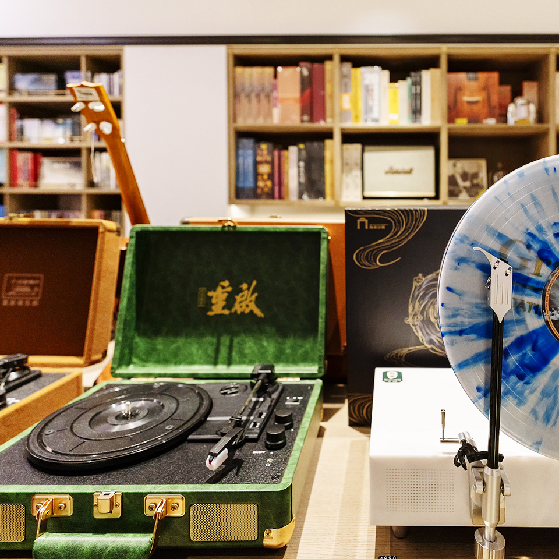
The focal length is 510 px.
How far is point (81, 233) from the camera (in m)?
0.947
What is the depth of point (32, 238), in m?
0.953
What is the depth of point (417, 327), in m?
0.779
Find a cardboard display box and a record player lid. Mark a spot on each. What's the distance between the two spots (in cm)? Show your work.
Cardboard display box: at (393, 294), depth ≈ 78.0 cm
Record player lid: at (222, 302), depth ≈ 89.6 cm
Gap across the image ≈ 28.9 cm
Depth gap = 89.6 - 78.0 = 11.6 cm
Straight-line distance = sqrt(gap across the image^2 + depth gap^2) = sqrt(28.9^2 + 11.6^2) = 31.1 cm
